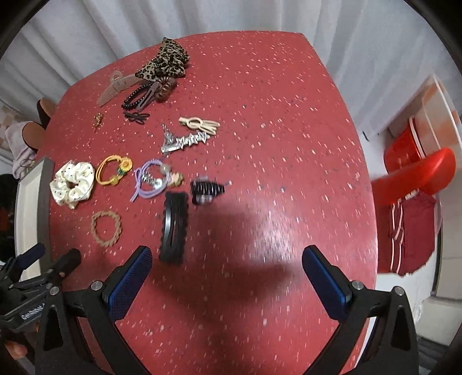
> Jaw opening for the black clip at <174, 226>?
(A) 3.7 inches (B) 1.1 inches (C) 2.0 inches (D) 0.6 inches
(B)
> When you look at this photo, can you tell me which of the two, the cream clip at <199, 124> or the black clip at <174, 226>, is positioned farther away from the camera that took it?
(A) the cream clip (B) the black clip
(A)
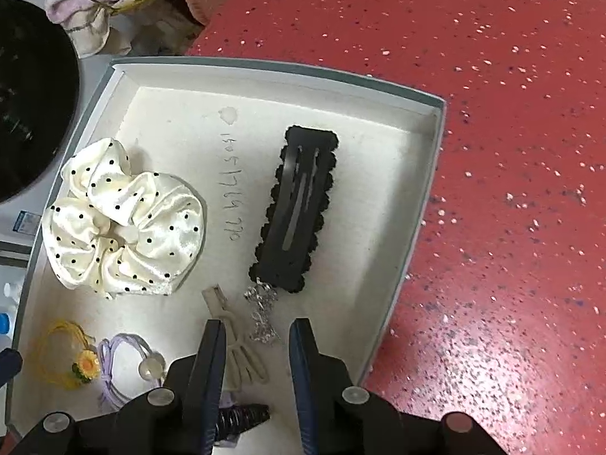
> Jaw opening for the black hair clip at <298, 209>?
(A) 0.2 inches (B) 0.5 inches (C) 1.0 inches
(C)
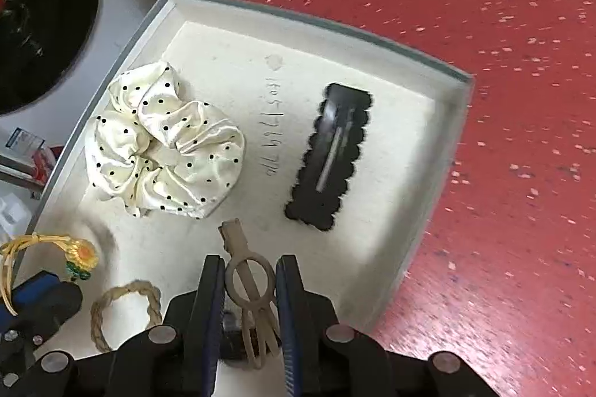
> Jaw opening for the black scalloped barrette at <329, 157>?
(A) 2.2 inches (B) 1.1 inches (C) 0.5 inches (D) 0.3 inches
(B)
